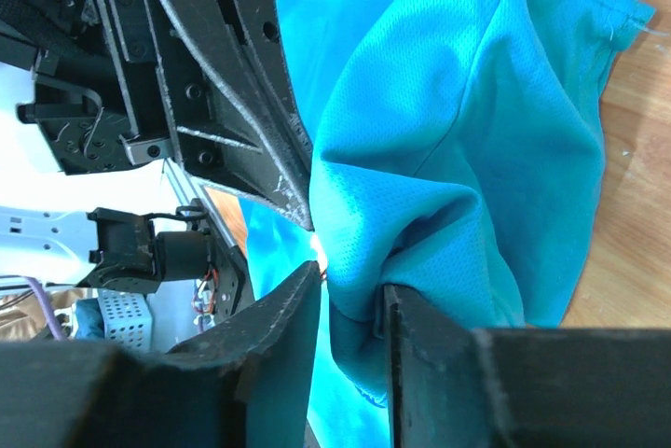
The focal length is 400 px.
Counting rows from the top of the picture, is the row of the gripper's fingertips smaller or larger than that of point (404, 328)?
The row number is smaller for the gripper's fingertips.
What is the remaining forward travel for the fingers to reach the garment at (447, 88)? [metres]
0.035 metres.
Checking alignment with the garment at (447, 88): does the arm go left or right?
Right, as far as I can tell.
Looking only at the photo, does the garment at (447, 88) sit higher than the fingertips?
Yes.
